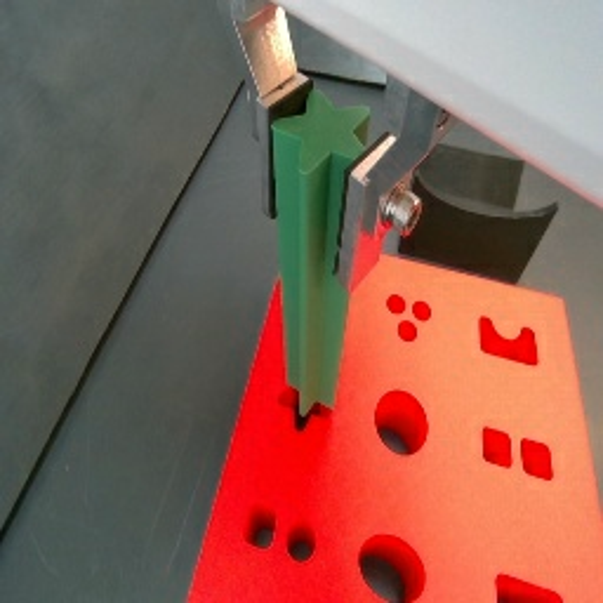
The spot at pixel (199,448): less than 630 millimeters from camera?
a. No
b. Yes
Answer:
b. Yes
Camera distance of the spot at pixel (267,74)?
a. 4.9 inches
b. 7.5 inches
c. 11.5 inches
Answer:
a. 4.9 inches
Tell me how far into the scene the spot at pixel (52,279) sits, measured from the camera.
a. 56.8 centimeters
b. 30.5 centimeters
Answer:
b. 30.5 centimeters
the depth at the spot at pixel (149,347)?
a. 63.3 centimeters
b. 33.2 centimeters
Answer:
b. 33.2 centimeters
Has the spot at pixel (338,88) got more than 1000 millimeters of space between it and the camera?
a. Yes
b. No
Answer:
b. No
